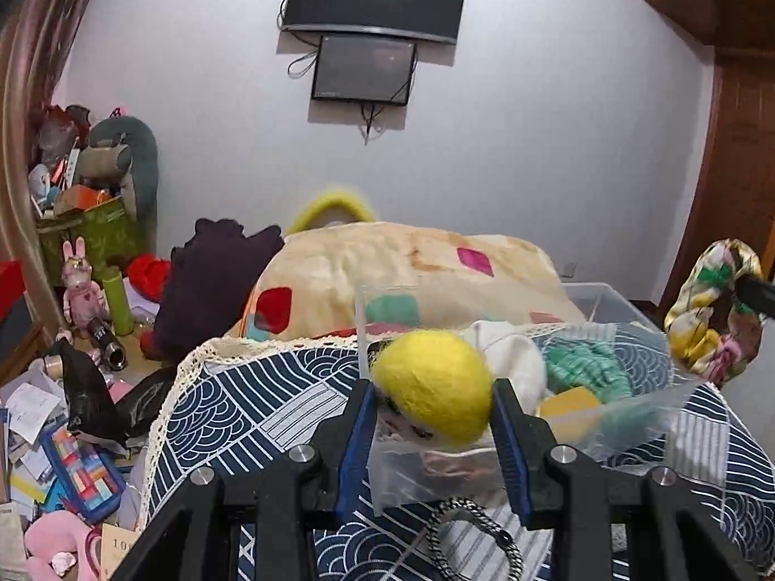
<question>Suppose two copies of the blue patterned cover at <230, 431> slid sideways at the same speed in opposite directions. Which way, right or left, is the one that exits the photo last going?
A: right
B: left</question>
<answer>A: right</answer>
<question>If the robot turns its camera a little to the right, does the blue patterned cover at <230, 431> move toward the middle of the view?
A: yes
B: no</question>
<answer>B: no</answer>
